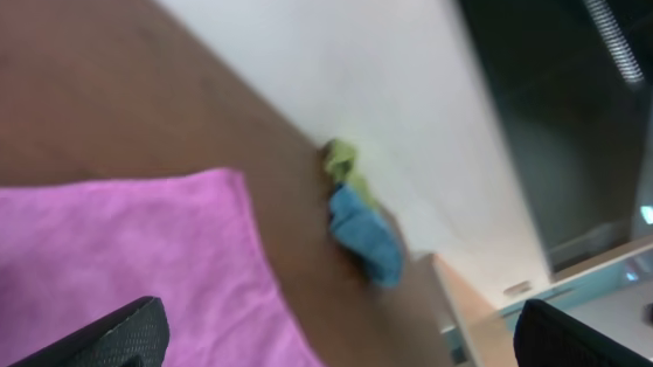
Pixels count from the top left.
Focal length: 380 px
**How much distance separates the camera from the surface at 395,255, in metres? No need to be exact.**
0.73

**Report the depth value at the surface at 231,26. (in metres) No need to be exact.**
0.62

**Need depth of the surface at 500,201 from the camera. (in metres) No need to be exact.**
1.29

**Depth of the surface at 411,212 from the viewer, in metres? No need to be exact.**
1.17

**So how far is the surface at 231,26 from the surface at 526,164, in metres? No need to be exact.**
0.98

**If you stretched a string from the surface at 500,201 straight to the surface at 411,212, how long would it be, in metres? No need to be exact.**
0.36

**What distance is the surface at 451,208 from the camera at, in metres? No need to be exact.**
1.23

